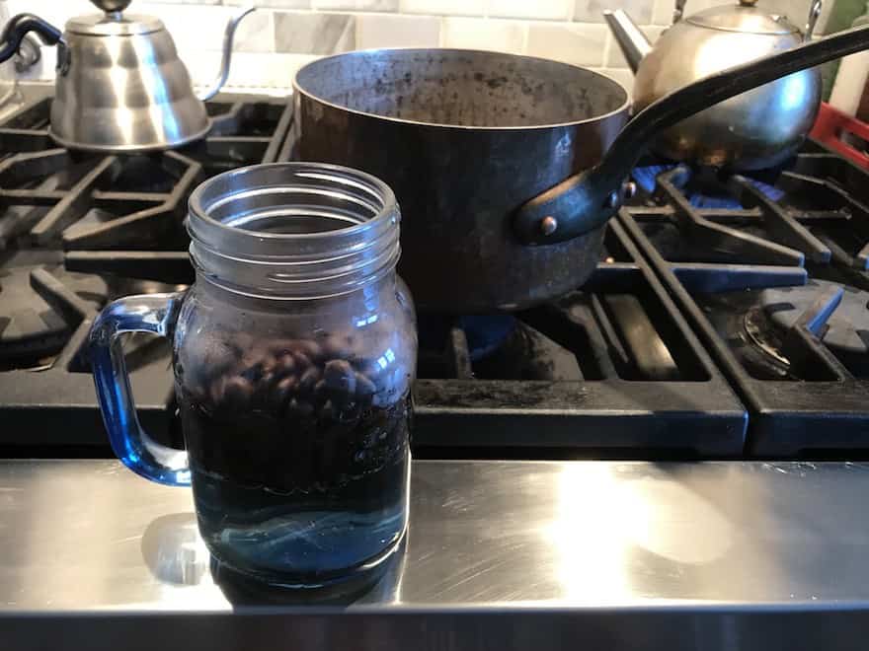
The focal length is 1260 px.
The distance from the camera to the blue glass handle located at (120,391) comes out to 46cm.
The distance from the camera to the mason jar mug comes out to 44cm.
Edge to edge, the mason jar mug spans 11cm.
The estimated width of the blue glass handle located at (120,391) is 3cm.
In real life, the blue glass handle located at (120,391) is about 7cm long.
